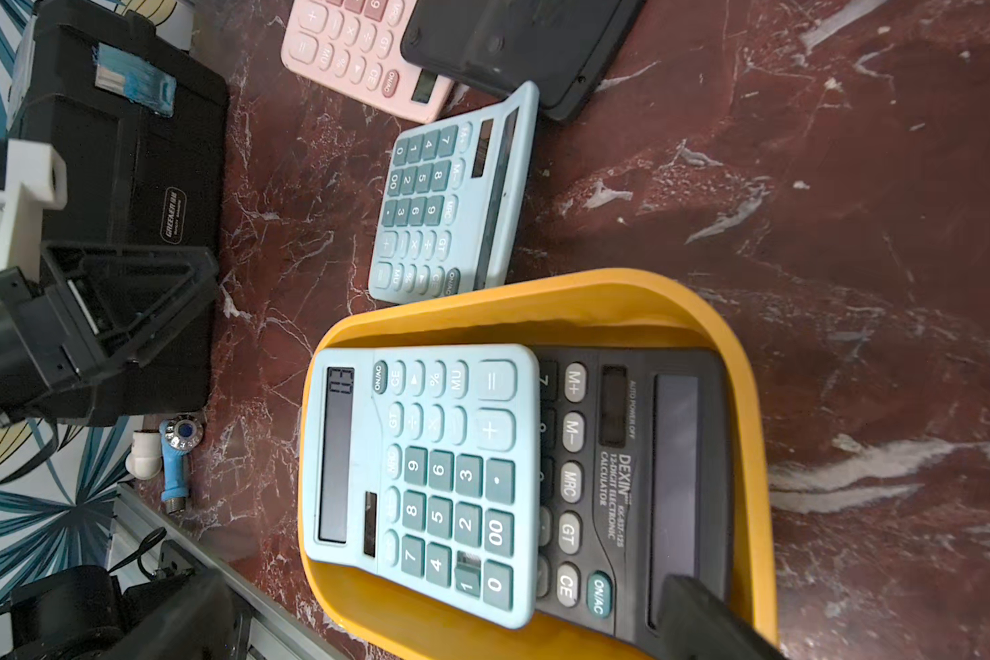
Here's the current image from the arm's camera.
### right of the claw: the light blue calculator at (421,441)? Yes or no?
No

### Is the gripper's aim off the black calculator at (637,463) by no more than 4.3 centimetres? Yes or no?
No

### Along the gripper's forward direction, how far do the fingertips have left to the light blue calculator at (421,441) in cm? Number only.
13.3

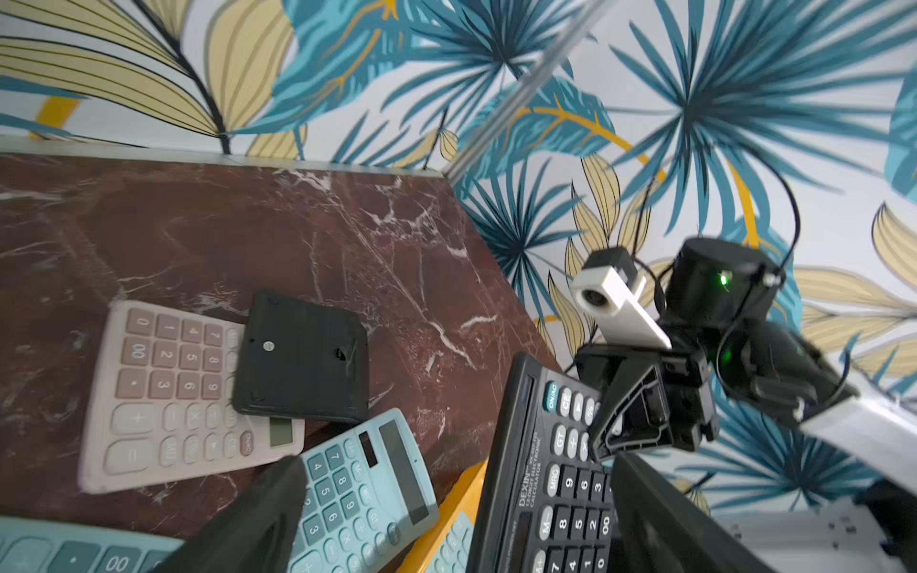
### right of the claw: the outer blue calculator at (370,510)? Yes or no?
No

### Along the gripper's forward direction, how far do the fingertips have left to the outer blue calculator at (370,510) in cm? Number only.
12.4

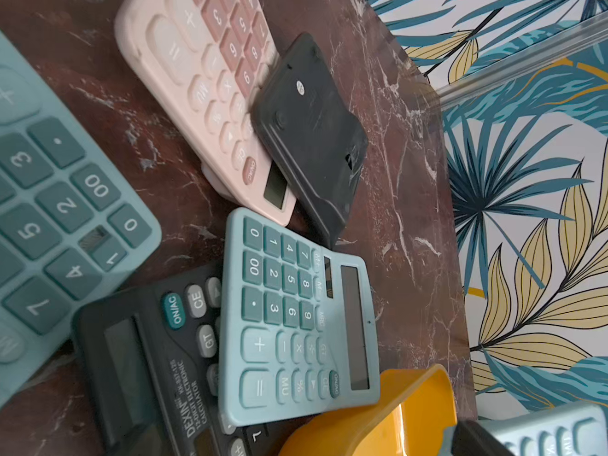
### right of the claw: the black calculator at (144,334)? Yes or no?
No

### Along the gripper's forward direction, how far do the fingertips have left to the black calculator at (144,334) in cm? Number only.
5.1

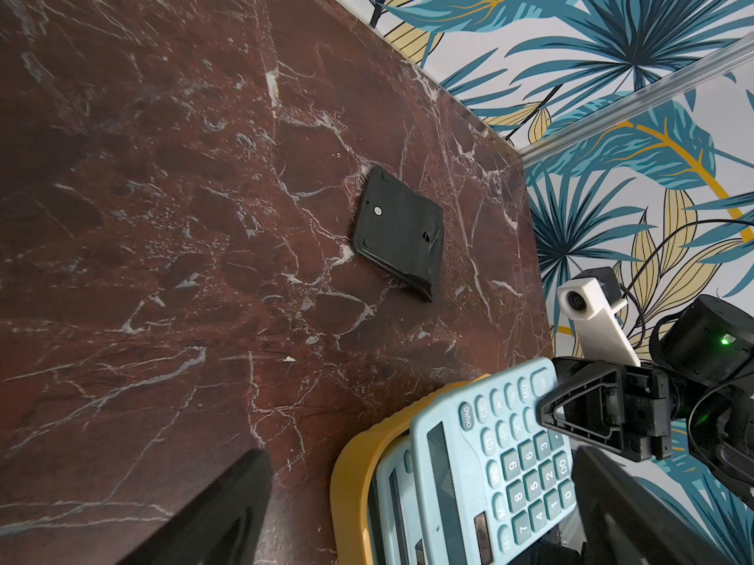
### right of the claw: the calculator at (495,495)? Yes or no?
Yes

### Along the gripper's forward direction, how far do the fingertips have left to the calculator at (495,495) in cm? Number only.
6.7

